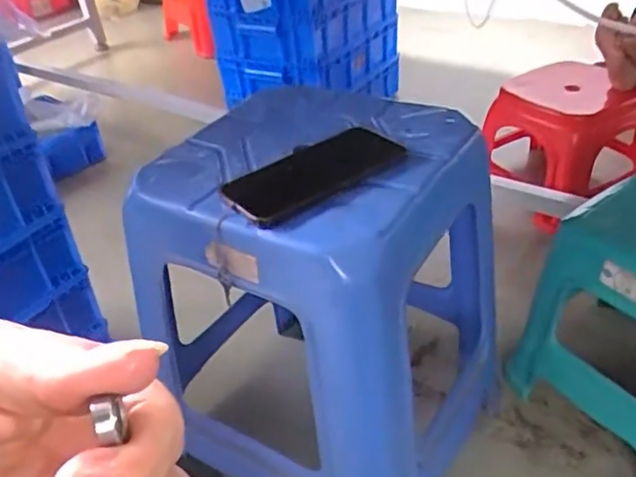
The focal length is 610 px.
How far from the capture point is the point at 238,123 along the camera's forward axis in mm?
678

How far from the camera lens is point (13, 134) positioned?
72.6 cm

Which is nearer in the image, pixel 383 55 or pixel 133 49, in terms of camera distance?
pixel 383 55

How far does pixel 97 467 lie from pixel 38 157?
697 mm

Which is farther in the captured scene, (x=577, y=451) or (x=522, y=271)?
(x=522, y=271)

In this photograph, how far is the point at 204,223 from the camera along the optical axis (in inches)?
20.80

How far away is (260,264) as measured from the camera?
51.2 centimetres

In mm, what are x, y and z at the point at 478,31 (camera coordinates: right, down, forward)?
(413, -536, 1601)

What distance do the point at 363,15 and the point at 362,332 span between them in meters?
1.141

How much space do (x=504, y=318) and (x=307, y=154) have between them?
2.304 feet

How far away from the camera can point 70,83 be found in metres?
1.687

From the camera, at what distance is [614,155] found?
1136mm

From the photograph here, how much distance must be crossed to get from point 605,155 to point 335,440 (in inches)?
32.45

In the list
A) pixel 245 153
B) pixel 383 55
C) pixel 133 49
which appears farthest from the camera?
pixel 133 49

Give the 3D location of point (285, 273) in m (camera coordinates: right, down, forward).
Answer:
(-0.027, 0.028, 0.499)

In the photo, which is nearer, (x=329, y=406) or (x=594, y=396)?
(x=329, y=406)

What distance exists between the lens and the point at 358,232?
47.8 cm

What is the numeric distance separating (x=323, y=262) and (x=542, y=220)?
0.680 meters

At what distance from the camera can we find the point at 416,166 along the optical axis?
0.541 m

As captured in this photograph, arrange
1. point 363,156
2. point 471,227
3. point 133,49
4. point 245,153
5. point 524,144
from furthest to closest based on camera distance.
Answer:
point 133,49
point 524,144
point 471,227
point 245,153
point 363,156

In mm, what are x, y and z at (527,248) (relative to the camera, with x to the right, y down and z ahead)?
(367, 18, 1083)

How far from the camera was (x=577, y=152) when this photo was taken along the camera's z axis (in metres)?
1.113

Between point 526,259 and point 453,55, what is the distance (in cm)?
89.9
